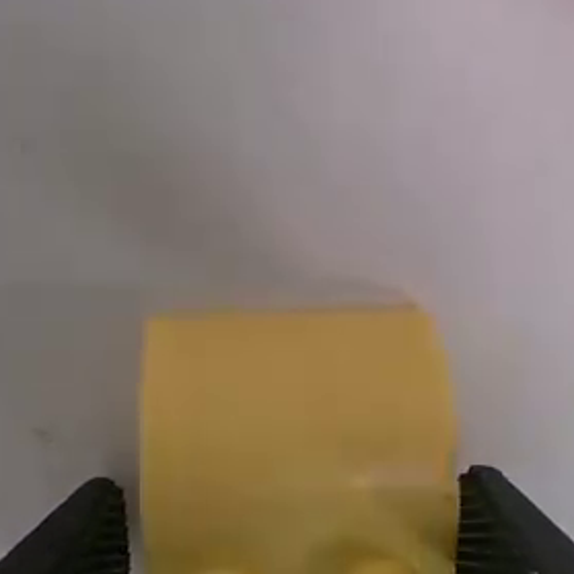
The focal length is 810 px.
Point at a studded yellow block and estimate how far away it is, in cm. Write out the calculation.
Location: (301, 494)
Edge pixels: (142, 510), (455, 510)
Apparent size = 455 − 142 = 313 px
Physical size ≈ 3.0 cm
Depth = focal length × physical size ÷ apparent size = 810 × 3.0 ÷ 313 = 7.8 cm
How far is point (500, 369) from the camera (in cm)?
9.5
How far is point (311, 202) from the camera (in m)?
0.087
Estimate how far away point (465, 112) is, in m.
0.085
